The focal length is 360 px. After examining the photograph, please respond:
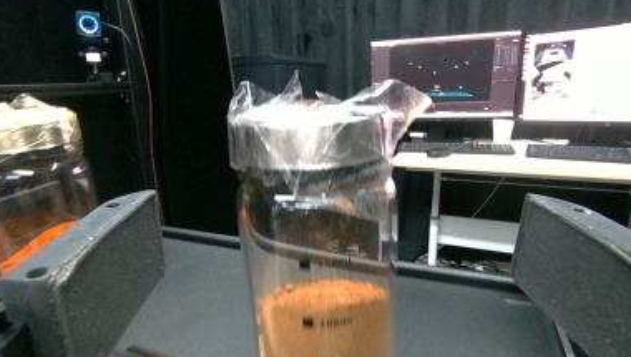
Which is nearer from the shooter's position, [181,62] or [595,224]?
[595,224]

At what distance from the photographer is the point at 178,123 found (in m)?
1.360

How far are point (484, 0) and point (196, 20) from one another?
4.417 ft

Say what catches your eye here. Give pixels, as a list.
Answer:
- jar (317, 253)

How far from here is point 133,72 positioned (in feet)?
4.220

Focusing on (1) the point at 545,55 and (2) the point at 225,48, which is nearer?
(2) the point at 225,48

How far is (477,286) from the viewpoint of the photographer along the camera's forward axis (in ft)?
0.649

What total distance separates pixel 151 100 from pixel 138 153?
21.2 cm

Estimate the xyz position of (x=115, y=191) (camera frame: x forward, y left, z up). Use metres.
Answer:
(1.346, 0.762, -0.051)

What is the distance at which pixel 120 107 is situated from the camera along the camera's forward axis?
1.347 metres

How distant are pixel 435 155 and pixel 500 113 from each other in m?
0.417

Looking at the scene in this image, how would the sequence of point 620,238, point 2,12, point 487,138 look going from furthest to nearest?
point 487,138
point 2,12
point 620,238

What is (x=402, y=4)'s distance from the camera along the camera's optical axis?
188.7 cm

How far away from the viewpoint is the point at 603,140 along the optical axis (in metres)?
1.566

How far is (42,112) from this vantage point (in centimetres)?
17.5

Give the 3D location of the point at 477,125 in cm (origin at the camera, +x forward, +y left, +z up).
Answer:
(178.1, -78.7, 25.9)

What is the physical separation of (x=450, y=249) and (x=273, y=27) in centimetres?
165.4

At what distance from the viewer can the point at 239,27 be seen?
2279mm
